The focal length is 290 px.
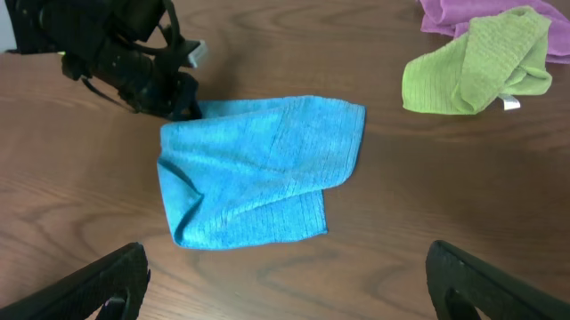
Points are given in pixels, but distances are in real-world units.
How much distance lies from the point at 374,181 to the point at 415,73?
0.187m

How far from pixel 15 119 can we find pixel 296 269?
2.100ft

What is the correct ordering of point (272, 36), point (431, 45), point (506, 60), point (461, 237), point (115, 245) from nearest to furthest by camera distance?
1. point (461, 237)
2. point (506, 60)
3. point (115, 245)
4. point (431, 45)
5. point (272, 36)

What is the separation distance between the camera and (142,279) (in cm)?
9.4

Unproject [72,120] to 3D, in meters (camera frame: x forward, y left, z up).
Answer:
(0.554, 0.406, 0.074)

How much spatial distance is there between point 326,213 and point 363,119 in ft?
0.518

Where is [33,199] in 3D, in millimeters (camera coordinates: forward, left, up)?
(490, 427, -70)

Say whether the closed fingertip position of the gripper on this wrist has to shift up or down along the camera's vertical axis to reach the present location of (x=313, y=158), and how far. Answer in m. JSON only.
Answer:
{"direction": "up", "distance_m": 0.035}

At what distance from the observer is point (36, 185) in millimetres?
501

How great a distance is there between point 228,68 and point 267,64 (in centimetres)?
7.5

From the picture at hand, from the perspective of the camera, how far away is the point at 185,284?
0.388 meters

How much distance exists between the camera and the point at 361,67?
492mm

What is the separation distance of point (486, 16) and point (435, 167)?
0.852 ft

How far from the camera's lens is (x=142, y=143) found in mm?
501

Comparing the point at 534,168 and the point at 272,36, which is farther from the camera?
the point at 272,36

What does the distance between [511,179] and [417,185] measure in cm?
11.7

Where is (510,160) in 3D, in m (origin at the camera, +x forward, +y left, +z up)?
(0.384, -0.306, -0.002)

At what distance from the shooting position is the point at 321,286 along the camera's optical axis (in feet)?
1.173

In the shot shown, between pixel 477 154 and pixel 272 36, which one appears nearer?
pixel 477 154

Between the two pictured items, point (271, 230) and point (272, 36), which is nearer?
point (271, 230)

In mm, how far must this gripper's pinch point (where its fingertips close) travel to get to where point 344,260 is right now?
298

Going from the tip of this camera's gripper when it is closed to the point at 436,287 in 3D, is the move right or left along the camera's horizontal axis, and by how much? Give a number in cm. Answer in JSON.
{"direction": "right", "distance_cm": 4.9}

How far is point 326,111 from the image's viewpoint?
18.18 inches

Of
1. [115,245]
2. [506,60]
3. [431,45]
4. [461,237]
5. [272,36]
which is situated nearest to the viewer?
[461,237]

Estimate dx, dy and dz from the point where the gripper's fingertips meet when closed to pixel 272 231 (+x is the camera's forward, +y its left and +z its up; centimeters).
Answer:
(30.0, 1.4, -6.5)

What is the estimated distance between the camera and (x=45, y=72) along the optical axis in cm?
63.2

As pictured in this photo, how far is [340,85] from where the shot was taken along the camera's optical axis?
483 mm
